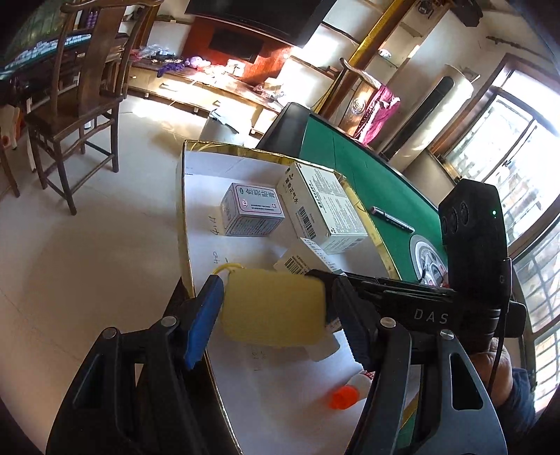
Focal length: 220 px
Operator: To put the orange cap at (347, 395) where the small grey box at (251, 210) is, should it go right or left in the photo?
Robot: Left
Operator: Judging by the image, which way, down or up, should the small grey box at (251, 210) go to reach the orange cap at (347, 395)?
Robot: Down
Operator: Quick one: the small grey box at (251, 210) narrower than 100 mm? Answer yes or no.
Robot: Yes
